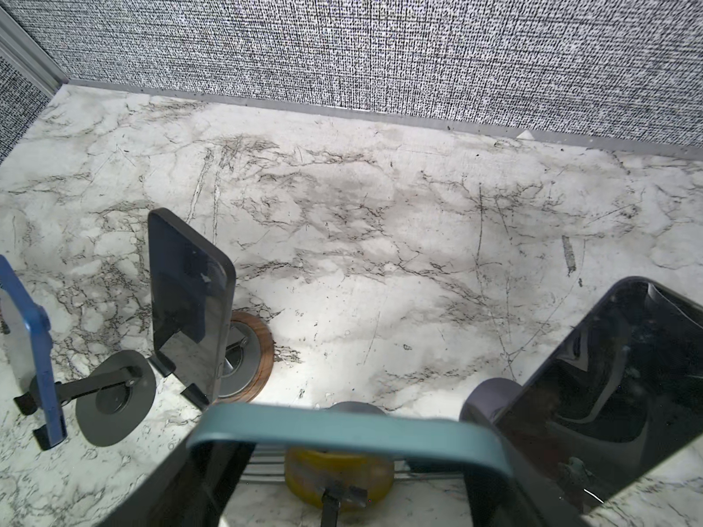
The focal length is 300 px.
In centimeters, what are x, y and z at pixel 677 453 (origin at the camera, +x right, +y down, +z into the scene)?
(18.0, 9.7, 16.6)

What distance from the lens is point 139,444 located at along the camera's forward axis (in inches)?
11.78

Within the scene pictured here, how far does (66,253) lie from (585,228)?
25.57 inches

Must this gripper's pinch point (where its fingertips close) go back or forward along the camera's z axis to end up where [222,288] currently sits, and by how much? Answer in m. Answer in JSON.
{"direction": "forward", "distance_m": 0.074}

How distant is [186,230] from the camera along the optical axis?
17.4cm

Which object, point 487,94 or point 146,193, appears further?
point 146,193

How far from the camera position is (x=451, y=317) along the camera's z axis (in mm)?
319

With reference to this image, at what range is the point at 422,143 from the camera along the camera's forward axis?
0.406 meters

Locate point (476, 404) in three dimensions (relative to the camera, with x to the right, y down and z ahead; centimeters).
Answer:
(12.1, 12.6, 28.7)

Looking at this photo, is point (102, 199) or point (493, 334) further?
point (102, 199)

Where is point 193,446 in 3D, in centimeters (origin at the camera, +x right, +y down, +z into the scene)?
(-3.8, 4.2, 7.3)

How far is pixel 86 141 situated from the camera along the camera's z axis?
46.4 cm

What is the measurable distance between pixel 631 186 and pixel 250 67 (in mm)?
511

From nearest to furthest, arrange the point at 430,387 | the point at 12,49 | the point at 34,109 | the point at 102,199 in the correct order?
the point at 430,387, the point at 102,199, the point at 12,49, the point at 34,109

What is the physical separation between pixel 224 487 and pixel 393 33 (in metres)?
0.396

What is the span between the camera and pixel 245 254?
1.205 ft

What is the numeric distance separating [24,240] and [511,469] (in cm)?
59.3

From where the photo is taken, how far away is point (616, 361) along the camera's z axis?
17.2 cm

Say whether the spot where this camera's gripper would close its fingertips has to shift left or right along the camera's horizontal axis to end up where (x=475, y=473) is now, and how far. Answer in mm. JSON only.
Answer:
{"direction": "right", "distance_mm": 30}

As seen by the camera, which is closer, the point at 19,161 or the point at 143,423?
the point at 143,423

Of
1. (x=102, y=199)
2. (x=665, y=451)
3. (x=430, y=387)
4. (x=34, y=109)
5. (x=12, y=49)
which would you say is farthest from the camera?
(x=34, y=109)

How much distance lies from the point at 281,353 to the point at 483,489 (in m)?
0.270

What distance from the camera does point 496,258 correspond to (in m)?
0.338

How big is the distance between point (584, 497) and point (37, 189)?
2.322 ft

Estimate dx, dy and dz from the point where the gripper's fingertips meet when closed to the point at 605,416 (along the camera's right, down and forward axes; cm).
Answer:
(15.2, 3.7, 8.4)

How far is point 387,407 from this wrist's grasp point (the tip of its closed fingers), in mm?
216

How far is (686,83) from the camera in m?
0.303
